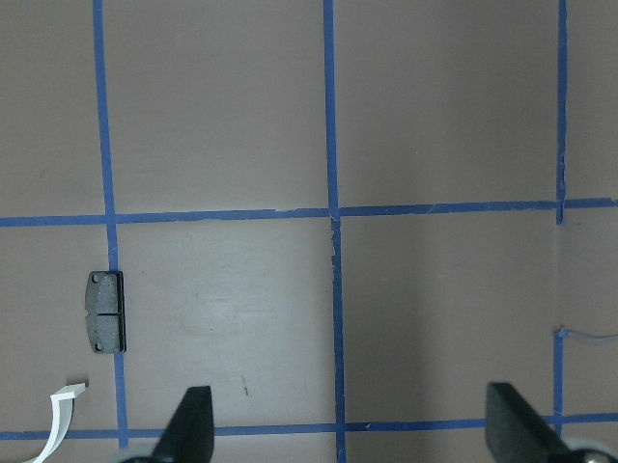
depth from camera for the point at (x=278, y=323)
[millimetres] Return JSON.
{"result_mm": 490}
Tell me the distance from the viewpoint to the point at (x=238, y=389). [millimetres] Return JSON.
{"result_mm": 495}
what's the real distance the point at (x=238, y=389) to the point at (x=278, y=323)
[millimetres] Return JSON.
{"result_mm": 86}
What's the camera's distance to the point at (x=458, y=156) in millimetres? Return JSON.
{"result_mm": 477}
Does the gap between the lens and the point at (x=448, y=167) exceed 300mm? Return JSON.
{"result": true}
